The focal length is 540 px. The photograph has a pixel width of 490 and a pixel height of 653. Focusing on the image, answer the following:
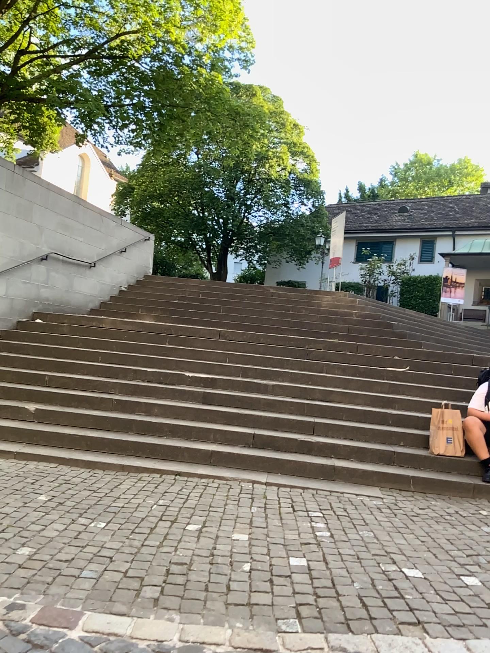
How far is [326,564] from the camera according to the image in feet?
10.4

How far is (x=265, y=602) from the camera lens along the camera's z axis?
270 cm

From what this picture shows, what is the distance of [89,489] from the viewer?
4211 millimetres

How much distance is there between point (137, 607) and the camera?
2562mm

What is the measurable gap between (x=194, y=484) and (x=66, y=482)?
40.5 inches

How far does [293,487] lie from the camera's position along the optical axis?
15.3 ft

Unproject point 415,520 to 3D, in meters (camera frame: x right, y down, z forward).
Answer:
(1.29, 1.50, 4.05)

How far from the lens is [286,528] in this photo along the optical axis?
3688 millimetres

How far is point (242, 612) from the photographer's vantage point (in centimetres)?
260

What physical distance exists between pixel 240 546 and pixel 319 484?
1.61 meters

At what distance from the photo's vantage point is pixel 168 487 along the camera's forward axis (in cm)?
445

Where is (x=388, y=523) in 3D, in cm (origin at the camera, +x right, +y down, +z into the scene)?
(105, 148, 394)

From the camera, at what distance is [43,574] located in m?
2.81

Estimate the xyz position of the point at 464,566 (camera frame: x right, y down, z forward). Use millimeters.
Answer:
(1336, 1498, 3287)
